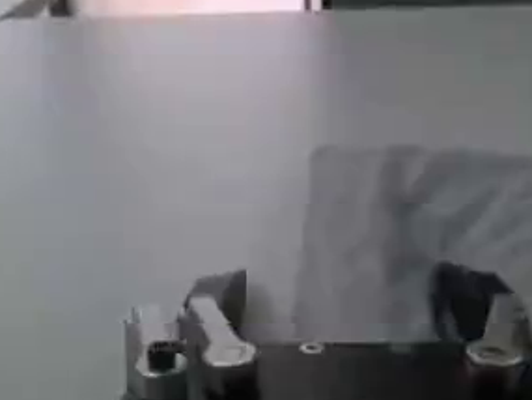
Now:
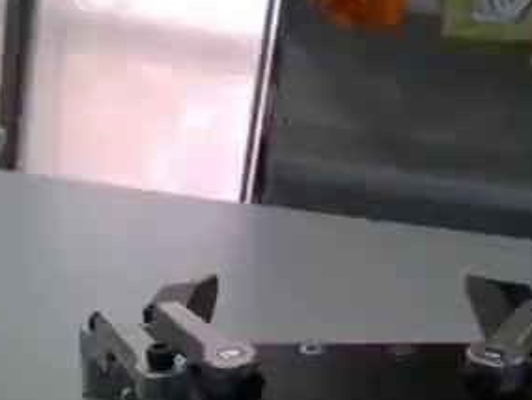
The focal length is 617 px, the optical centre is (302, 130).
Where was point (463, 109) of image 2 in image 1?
out of view
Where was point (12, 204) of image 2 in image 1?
[80, 49]
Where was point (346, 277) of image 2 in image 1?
[464, 66]
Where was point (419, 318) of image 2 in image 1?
out of view
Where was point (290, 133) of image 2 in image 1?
out of view
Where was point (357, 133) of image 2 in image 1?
out of view
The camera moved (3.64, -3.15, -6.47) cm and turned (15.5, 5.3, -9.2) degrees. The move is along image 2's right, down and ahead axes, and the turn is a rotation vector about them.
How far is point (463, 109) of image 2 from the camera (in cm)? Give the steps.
Match in image 1: out of view, so can't triangulate
Estimated depth: about 161.1 cm
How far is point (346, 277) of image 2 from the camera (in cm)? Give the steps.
Match in image 1: (464, 66)
Lens distortion: small
Without the rotation = (464, 66) rotated by (-15.5, -5.3, 9.2) degrees = (401, 255)
Disparity in x = 401 - 346 = 55 px
Pixels from centre = 401 - 302 = 99 px
Depth = (focal length * move right - pixels from centre * move ahead) / disparity = (617 * 3.64 - 99 * (-6.47)) / 55 = (2245.88 - (-640.53)) / 55 = 2886.41 / 55 = 52.5 cm
